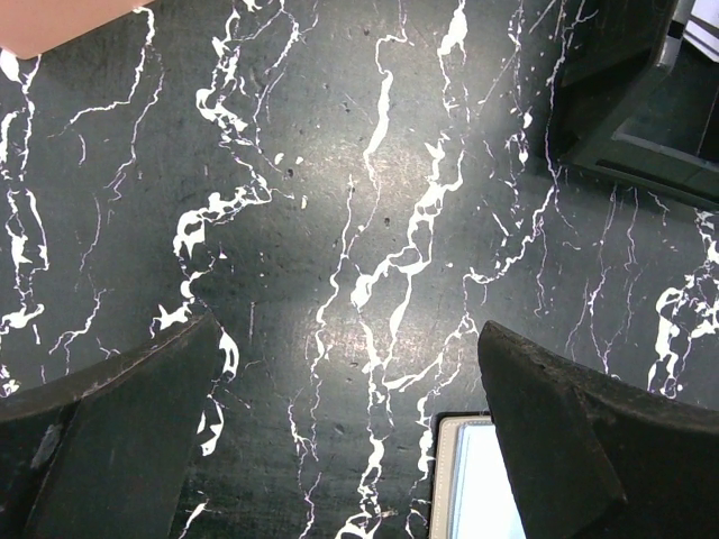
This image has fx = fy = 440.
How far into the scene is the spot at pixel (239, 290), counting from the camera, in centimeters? 26.0
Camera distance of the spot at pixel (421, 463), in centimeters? 29.2
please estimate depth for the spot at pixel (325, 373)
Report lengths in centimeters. 27.4
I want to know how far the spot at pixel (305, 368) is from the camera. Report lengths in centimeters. 27.2
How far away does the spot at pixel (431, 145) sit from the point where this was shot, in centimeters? 26.5
